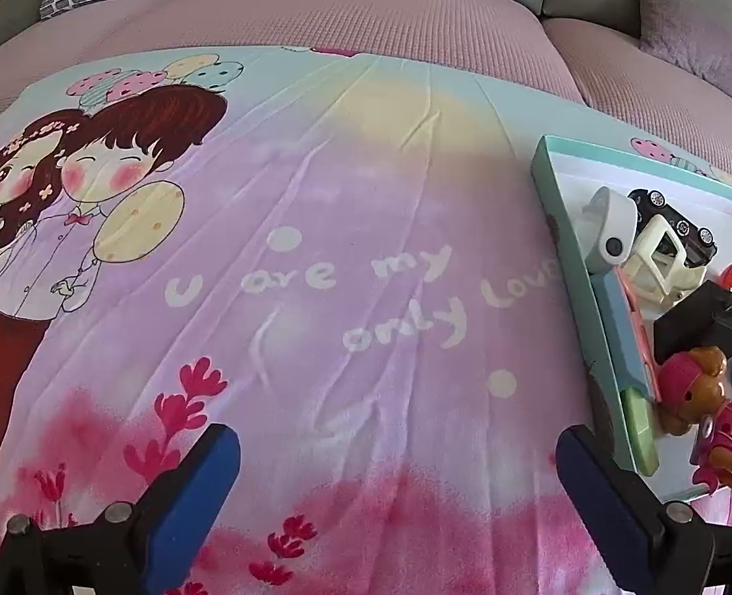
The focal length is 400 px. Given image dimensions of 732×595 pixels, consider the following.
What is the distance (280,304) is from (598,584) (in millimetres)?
200

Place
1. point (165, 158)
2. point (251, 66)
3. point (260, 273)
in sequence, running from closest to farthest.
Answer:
1. point (260, 273)
2. point (165, 158)
3. point (251, 66)

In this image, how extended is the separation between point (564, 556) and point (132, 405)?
201 millimetres

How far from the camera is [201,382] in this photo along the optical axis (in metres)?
0.166

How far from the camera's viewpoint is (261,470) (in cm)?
14.7

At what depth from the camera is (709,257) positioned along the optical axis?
0.187 meters

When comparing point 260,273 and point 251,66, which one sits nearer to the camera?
point 260,273

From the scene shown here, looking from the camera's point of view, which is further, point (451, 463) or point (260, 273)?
point (260, 273)

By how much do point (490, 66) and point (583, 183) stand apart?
0.222m

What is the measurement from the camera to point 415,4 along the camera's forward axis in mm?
463

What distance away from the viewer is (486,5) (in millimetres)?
524

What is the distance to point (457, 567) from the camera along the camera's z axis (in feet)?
0.418

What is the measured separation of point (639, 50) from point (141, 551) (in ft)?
2.989

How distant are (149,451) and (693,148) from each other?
61.8 centimetres

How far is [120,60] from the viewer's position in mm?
358

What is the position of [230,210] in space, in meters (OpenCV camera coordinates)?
(-0.079, -0.051, 0.221)

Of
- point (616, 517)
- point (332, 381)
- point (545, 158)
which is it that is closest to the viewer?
point (616, 517)

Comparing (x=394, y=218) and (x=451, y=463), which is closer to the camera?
(x=451, y=463)

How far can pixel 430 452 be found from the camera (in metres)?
0.155

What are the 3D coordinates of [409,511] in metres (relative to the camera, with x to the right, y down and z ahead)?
(0.016, 0.084, 0.141)

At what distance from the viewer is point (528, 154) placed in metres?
0.266

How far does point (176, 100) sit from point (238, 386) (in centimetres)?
25.7

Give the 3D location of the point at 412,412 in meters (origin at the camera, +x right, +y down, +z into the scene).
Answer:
(0.019, 0.049, 0.165)
